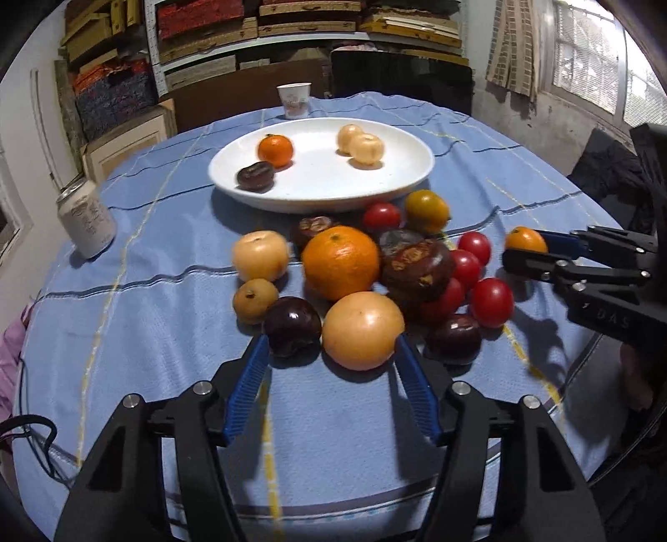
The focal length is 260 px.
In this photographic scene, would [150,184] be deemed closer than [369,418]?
No

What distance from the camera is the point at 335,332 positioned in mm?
121

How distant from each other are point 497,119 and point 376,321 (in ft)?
6.138

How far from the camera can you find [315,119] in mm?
348

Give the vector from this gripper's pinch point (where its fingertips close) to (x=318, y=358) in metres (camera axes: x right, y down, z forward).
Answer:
(-0.006, 0.012, 0.008)

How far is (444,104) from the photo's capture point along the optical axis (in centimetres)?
127.0

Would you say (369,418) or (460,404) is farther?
(369,418)

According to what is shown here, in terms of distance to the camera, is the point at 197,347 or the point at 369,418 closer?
the point at 369,418

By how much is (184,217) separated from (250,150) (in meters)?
0.134

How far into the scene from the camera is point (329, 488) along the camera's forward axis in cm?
8.8

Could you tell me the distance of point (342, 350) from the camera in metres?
0.118

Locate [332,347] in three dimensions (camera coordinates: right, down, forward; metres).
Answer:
(0.001, 0.035, 0.122)

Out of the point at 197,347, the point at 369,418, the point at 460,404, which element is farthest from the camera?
the point at 197,347

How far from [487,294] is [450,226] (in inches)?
3.99

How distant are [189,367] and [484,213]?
0.288 m

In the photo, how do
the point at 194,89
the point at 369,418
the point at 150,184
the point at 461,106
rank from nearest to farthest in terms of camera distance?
the point at 369,418 → the point at 150,184 → the point at 194,89 → the point at 461,106

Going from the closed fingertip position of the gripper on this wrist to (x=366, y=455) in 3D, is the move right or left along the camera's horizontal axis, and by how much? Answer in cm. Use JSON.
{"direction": "right", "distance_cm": 1.8}

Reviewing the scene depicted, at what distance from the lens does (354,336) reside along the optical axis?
11.6cm

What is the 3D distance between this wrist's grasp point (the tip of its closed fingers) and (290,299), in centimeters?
3.0

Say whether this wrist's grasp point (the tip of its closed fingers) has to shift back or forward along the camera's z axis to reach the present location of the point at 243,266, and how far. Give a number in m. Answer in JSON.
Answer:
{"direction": "forward", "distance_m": 0.024}

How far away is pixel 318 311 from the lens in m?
0.160

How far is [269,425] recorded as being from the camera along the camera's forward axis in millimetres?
112

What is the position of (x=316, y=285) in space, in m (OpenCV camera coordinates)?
(-0.008, 0.006, 0.150)

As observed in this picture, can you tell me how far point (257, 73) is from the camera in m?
0.989

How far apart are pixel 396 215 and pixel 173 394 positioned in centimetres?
19.9

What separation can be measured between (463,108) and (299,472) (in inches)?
77.75

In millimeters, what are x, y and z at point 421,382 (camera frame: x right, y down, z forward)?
(30, 35, 76)
